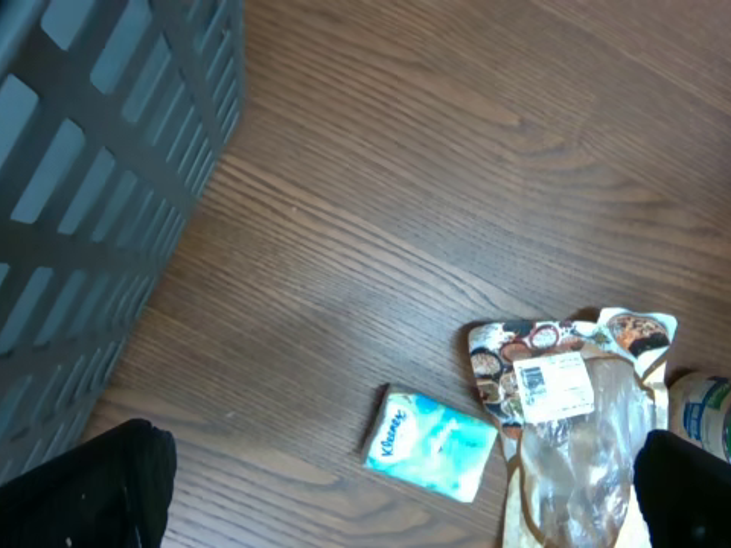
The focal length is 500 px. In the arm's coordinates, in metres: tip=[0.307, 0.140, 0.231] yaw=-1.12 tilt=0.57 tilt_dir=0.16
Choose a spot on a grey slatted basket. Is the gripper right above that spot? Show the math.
Grey slatted basket: pixel (47, 181)
Spot straight below the gripper: (332, 354)
Error right in the picture: about -0.085 m
Error up in the picture: about 0.059 m
Picture right, in the arm's axes = (cos(yaw), sin(yaw)) = (cos(-1.12), sin(-1.12)) = (0.436, -0.900)
Picture up, in the arm's axes = (-sin(yaw), cos(yaw)) = (0.900, 0.436)
Move = error right * picture right + error up * picture up = -0.085 * (0.436, -0.900) + 0.059 * (0.900, 0.436) = (0.016, 0.102) m
New position = tip + move = (0.307, 0.140) + (0.016, 0.102) = (0.323, 0.242) m
Length of the move = sqrt(0.016^2 + 0.102^2) = 0.103 m
Lined up (within 0.02 m)? 0.103 >= 0.02, so no
